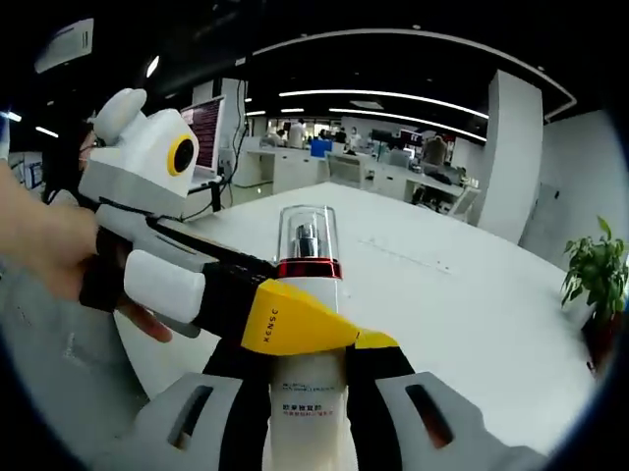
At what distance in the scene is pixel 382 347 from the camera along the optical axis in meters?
0.080

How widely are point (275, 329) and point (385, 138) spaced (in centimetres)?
592.2

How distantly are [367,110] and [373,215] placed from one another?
230.81 inches

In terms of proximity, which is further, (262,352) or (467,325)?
(467,325)

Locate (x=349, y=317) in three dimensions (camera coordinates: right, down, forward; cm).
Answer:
(6.3, 13.0, 31.4)

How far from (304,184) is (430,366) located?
2.784 m

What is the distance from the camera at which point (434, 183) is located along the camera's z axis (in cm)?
216.0

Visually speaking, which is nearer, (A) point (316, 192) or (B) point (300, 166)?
(A) point (316, 192)

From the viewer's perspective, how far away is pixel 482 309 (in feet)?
1.045

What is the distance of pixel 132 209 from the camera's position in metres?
0.080

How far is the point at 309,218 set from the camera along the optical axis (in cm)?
12.5

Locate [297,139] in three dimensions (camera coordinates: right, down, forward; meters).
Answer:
(-0.287, -2.119, 4.192)

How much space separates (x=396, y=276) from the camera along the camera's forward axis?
0.424 meters

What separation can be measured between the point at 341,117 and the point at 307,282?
6589mm

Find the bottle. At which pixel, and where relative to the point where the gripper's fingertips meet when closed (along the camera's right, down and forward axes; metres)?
[307,279], offset (-0.013, -0.034, -0.023)

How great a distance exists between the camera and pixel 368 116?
17.297ft

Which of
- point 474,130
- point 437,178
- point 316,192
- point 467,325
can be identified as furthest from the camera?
point 474,130

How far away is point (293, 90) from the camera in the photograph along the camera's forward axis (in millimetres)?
4734
